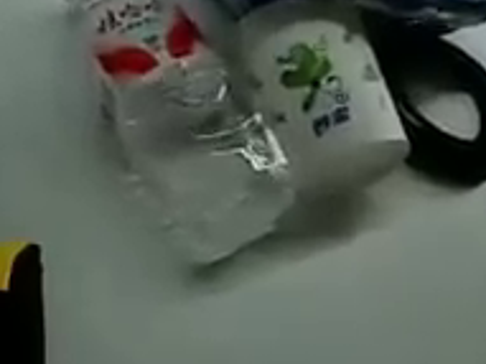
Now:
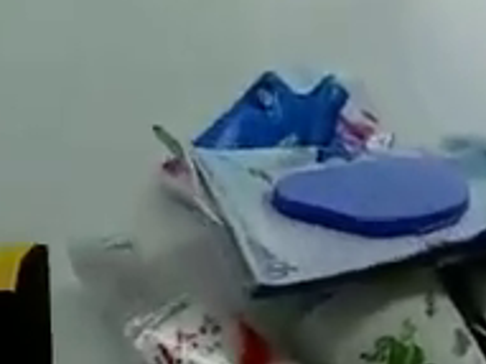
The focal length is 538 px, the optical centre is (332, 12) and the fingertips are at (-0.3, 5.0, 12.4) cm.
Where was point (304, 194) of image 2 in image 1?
out of view
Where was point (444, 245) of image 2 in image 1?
out of view
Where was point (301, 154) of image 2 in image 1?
out of view
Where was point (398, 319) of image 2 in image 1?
[315, 32]
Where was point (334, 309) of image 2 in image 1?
[265, 17]
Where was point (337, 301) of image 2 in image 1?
[269, 10]
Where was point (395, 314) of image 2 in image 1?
[314, 28]
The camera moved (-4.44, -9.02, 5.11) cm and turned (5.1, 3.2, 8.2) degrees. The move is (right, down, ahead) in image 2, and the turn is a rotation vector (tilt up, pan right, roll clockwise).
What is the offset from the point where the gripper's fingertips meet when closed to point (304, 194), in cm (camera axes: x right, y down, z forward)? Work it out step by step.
Match in image 1: out of view, so can't triangulate
Depth by eye ≈ 24.0 cm
Right of the camera ≈ -1.3 cm
Down from the camera ≈ 8.5 cm
From the fingertips = (right, down, depth) - fingertips = (-1.3, 8.5, 24.0) - (-0.3, 5.0, 12.4) = (-1.0, 3.5, 11.6) cm
Between the fingers? no
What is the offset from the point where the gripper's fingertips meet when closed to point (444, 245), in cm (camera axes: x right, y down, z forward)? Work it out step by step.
Match in image 1: out of view, so can't triangulate
Depth by eye ≈ 20.3 cm
Right of the camera ≈ 4.6 cm
Down from the camera ≈ 9.6 cm
From the fingertips = (right, down, depth) - fingertips = (4.6, 9.6, 20.3) - (-0.3, 5.0, 12.4) = (4.9, 4.6, 7.9) cm
Between the fingers? no
